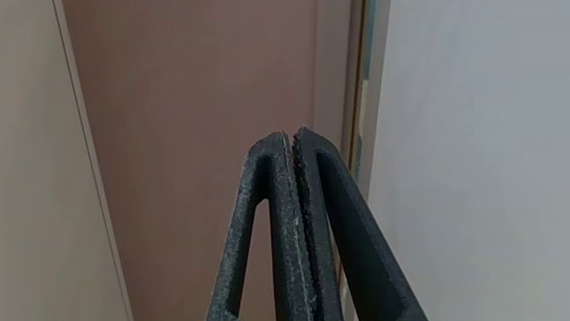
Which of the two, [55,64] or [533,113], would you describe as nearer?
[55,64]

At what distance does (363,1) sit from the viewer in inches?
22.52

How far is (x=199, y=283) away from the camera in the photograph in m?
0.836

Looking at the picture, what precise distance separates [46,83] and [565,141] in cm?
53.7

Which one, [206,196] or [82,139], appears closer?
[82,139]

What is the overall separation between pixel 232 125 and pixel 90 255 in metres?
0.241

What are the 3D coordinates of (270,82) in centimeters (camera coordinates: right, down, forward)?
(-1.8, -8.9, 66.6)

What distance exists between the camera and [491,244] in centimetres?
72.8

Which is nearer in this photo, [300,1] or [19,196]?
[19,196]

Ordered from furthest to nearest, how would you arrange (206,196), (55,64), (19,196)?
(206,196), (55,64), (19,196)

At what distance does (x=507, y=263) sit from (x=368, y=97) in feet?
1.038

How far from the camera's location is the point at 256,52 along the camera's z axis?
64.3cm

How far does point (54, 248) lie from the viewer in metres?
0.426

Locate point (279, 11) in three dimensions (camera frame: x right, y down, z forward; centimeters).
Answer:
(-0.8, -15.9, 61.9)

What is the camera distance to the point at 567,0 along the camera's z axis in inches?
21.84

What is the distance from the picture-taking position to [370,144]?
0.629m

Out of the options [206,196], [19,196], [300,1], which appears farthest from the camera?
[206,196]

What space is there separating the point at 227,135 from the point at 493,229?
1.126ft

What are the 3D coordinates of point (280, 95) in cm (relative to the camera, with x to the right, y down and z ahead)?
(-0.7, -7.5, 67.5)

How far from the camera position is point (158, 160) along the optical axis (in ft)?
2.329

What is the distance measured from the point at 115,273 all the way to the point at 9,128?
12.40 inches

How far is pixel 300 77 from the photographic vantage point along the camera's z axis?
2.179ft

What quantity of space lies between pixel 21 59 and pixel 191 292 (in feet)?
1.762
